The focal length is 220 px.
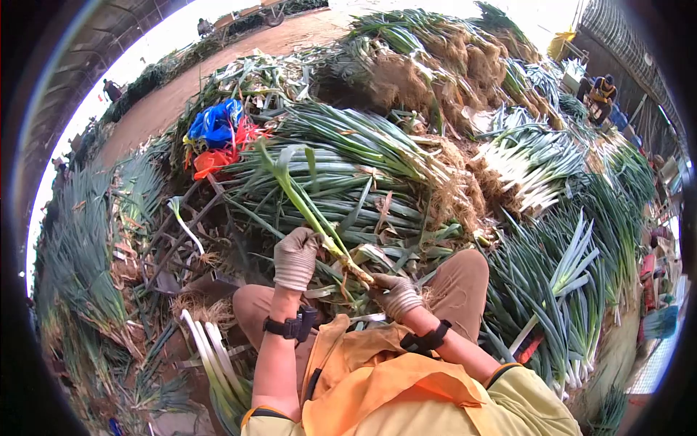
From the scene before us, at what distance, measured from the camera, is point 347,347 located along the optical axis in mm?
450

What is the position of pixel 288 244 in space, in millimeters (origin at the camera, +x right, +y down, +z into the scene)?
(-111, 32, 352)

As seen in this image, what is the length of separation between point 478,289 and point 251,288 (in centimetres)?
57.3

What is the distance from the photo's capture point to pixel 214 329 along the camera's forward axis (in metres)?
0.659

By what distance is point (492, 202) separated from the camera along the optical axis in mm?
1056

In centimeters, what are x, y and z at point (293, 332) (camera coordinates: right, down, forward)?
(-10.6, 18.0, 33.2)

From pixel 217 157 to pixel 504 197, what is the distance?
1522 millimetres

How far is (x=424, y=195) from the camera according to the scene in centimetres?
83.1

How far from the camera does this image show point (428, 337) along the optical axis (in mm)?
353

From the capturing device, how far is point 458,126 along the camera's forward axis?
1.279 meters

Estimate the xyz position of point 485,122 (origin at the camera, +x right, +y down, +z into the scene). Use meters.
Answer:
(0.974, -0.770, 1.362)

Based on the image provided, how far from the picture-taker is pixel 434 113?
1.210m

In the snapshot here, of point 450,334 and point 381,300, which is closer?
point 450,334

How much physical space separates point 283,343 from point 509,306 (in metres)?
0.723

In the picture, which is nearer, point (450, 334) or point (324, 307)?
point (450, 334)

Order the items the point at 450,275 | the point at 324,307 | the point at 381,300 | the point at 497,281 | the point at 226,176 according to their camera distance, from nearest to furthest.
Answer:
the point at 381,300 < the point at 450,275 < the point at 497,281 < the point at 324,307 < the point at 226,176

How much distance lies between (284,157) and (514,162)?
129.5 cm

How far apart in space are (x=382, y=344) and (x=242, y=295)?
0.349 metres

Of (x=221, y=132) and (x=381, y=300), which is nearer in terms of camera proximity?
(x=381, y=300)

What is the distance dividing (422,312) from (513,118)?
165.0 centimetres

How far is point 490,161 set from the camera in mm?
1075

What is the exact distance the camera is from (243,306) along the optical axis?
1.531 ft

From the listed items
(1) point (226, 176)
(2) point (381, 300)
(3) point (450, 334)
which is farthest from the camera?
(1) point (226, 176)
